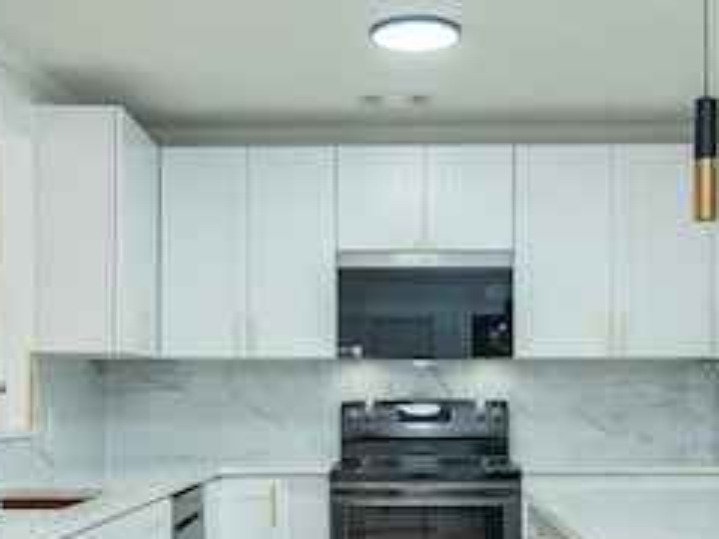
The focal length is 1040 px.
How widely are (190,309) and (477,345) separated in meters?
1.21

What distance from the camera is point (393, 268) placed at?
4313 mm

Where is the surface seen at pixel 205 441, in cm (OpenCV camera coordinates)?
(-69, 78, 464)

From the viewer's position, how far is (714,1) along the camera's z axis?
315cm

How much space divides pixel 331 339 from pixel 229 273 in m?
0.51

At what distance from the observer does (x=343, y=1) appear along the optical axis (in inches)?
126

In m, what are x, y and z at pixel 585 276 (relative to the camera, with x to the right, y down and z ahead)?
(0.94, 0.04, 4.32)

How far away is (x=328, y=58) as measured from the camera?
3.73 metres

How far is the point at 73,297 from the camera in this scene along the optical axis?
3.84 metres

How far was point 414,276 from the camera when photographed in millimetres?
4298

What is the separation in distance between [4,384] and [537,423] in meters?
2.29

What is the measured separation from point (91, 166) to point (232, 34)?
809 millimetres

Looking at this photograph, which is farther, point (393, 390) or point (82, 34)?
point (393, 390)

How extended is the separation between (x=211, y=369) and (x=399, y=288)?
99cm

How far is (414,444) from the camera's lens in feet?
14.9

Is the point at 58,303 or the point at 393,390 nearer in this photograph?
the point at 58,303

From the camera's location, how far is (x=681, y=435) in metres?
4.57

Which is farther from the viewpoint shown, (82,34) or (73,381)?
(73,381)

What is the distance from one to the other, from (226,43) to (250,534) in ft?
6.14

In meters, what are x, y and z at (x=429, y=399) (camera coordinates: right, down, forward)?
(0.32, 0.59, 4.60)

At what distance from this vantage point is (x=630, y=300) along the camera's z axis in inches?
170
